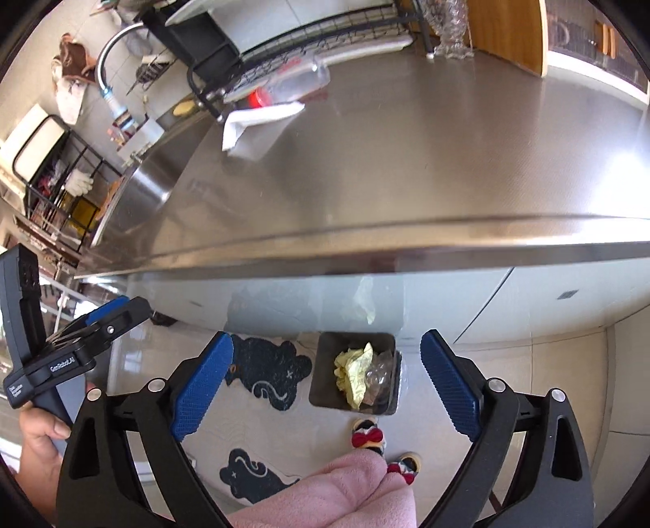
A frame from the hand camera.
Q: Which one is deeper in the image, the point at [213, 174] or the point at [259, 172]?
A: the point at [213, 174]
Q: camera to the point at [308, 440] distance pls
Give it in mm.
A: about 828 millimetres
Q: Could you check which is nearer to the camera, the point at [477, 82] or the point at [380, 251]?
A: the point at [380, 251]
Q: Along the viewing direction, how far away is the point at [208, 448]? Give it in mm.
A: about 947 millimetres
